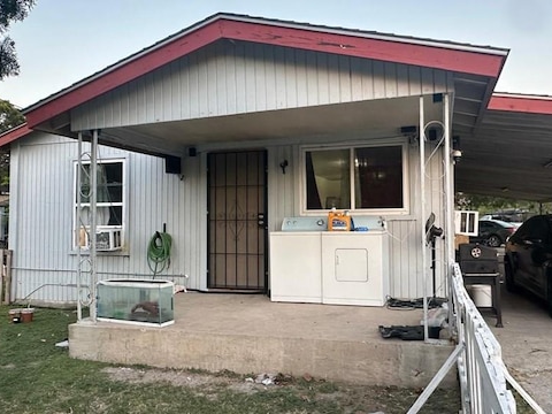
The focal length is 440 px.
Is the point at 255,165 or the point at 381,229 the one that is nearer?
the point at 381,229

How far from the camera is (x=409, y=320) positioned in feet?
14.4

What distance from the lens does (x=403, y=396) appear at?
3.45 meters

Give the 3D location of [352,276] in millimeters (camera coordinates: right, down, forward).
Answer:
(884, 803, 5110)

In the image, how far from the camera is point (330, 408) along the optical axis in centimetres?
325

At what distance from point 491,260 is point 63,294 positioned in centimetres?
689

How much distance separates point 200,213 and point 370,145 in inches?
106

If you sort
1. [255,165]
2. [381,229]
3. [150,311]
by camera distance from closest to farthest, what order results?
[150,311]
[381,229]
[255,165]

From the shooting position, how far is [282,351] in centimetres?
389

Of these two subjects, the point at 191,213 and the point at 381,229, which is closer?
the point at 381,229

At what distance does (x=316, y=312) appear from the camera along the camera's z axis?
15.9 feet

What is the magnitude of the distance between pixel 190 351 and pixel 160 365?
368mm

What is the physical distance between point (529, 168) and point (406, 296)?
168 inches

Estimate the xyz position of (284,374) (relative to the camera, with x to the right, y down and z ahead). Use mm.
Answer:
(76, 1467, 3888)

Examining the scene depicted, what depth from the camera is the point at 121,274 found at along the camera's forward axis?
719 centimetres

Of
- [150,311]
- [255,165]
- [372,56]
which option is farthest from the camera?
[255,165]

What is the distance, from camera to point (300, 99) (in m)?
3.99

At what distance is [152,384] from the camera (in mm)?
3878

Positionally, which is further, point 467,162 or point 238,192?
point 467,162

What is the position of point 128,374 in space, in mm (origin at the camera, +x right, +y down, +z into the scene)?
(-1382, 1566, 4171)

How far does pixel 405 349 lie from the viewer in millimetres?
3582

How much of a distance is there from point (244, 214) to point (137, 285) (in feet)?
7.22

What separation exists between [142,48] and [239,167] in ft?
8.02
